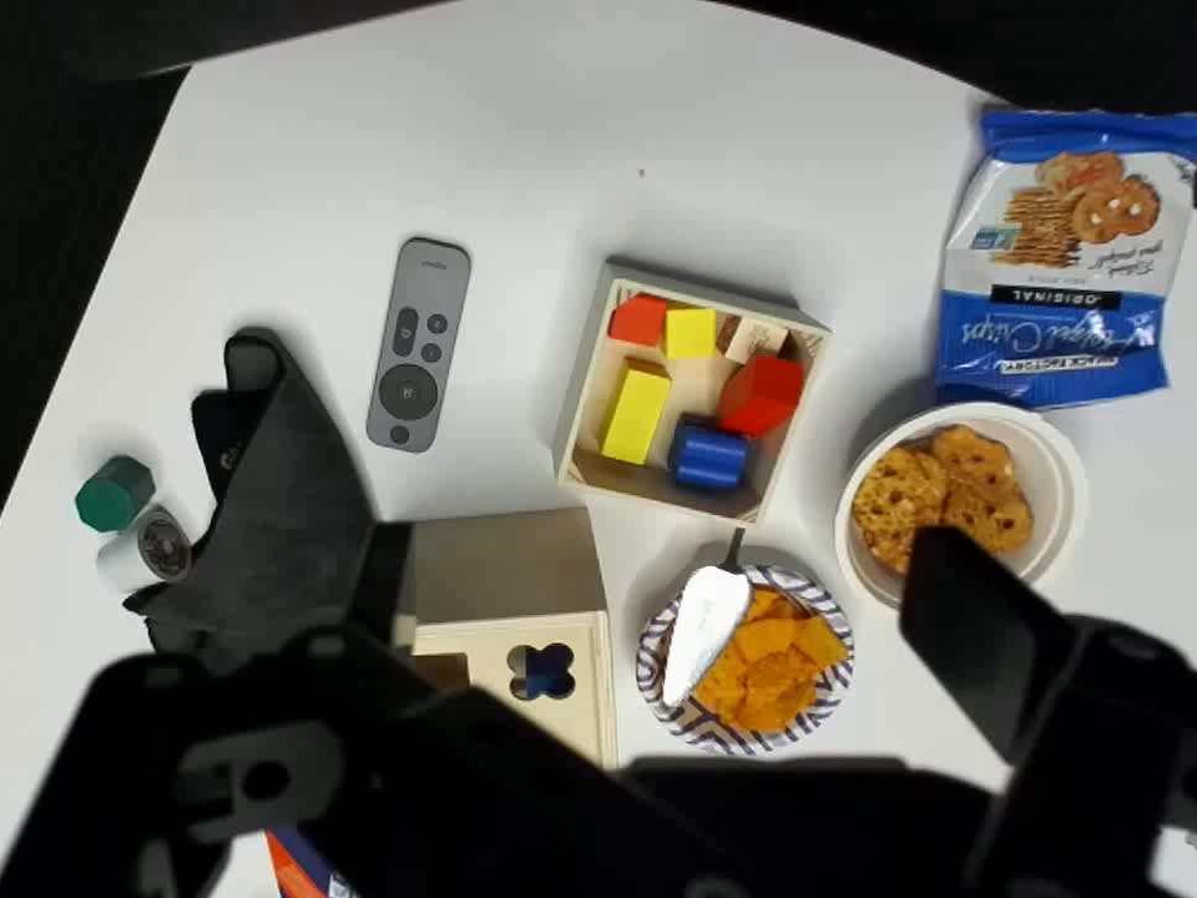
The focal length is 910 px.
the blue wrapper est. width	14 cm
